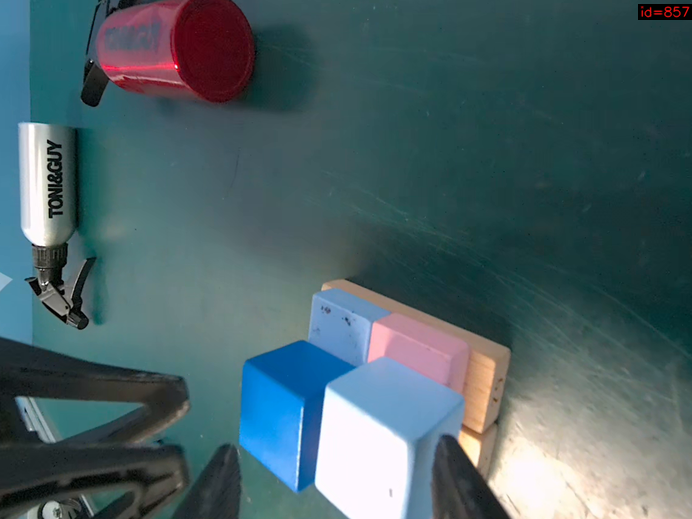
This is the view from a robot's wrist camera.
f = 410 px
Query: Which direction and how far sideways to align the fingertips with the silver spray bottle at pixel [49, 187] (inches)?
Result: 10.3 left
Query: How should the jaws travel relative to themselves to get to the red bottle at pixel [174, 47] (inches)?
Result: 2.6 left, 2.9 up, 5.6 forward
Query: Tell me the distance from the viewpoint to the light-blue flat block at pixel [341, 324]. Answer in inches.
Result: 5.8
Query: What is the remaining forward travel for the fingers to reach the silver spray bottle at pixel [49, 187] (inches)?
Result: 12.2
